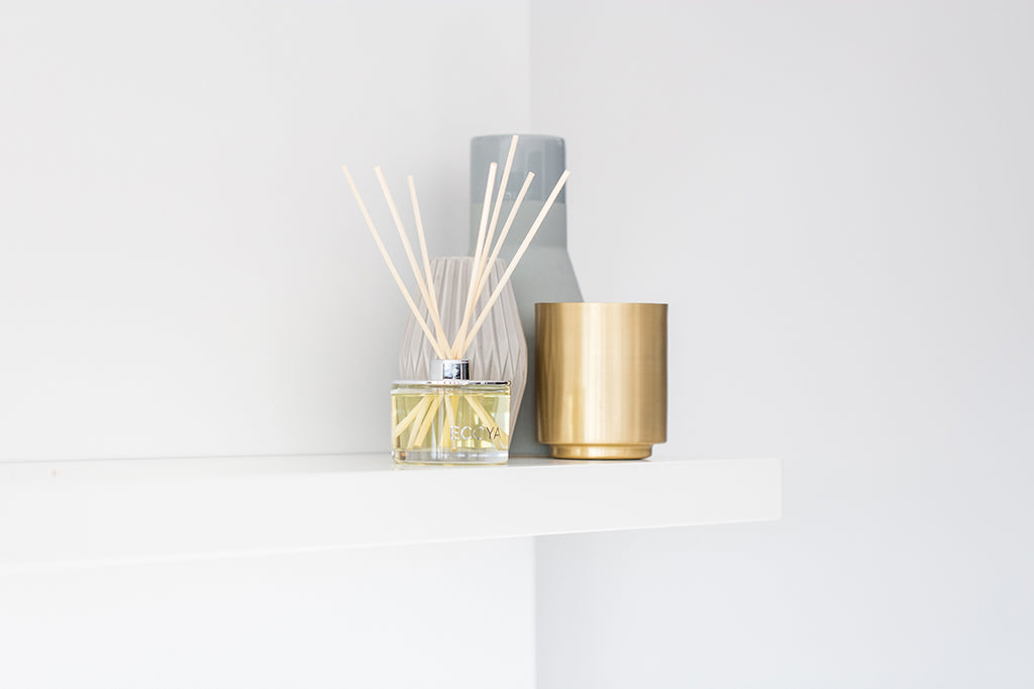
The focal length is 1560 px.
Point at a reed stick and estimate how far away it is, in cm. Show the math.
Location: (391, 265)
Edge pixels: (341, 166), (438, 356)
Apparent span = √((438 − 341)² + (356 − 166)²) = 213 px
Real span ≈ 15.8 cm
Depth = focal length × real span / apparent span = 1560 × 15.8 / 213 = 115.7 cm
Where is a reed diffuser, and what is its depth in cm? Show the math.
Location: (447, 385)
Edge pixels: (444, 463), (513, 136)
Apparent span = √((513 − 444)² + (463 − 136)²) = 334 px
Real span ≈ 24.0 cm
Depth = focal length × real span / apparent span = 1560 × 24.0 / 334 = 112.1 cm
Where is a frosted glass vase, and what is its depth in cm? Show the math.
Location: (485, 346)
Edge pixels: (431, 261), (522, 397)
Apparent span = √((522 − 431)² + (397 − 261)²) = 164 px
Real span ≈ 12.6 cm
Depth = focal length × real span / apparent span = 1560 × 12.6 / 164 = 119.9 cm
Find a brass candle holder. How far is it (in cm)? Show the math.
Location: (601, 380)
Edge pixels: (601, 303), (603, 459)
Apparent span = √((603 − 601)² + (459 − 303)²) = 156 px
Real span ≈ 11.8 cm
Depth = focal length × real span / apparent span = 1560 × 11.8 / 156 = 118.0 cm
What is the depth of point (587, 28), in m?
1.670
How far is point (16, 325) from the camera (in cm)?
113.5
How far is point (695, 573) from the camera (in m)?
1.530
